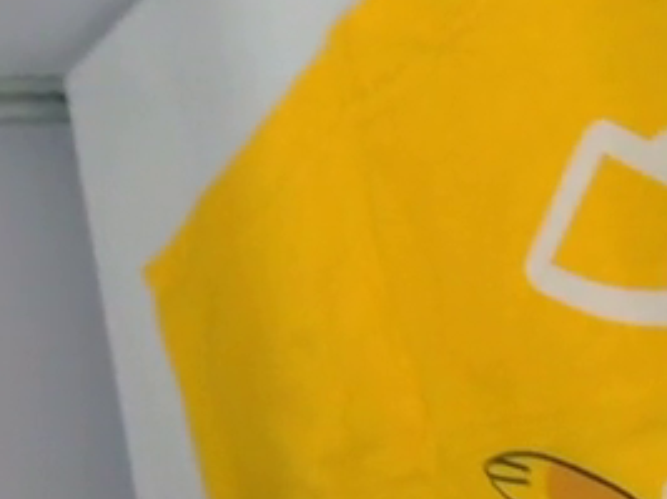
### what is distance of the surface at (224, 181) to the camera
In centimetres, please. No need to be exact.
54 cm.

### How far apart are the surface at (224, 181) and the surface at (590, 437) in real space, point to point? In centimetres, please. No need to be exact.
28 cm.

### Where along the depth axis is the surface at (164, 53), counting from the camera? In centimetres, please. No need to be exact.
60 cm.

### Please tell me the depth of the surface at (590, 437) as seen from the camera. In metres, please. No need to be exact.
0.32 m.

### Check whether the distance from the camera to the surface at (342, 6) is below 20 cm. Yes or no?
No.

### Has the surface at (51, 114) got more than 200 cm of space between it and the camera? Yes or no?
No.

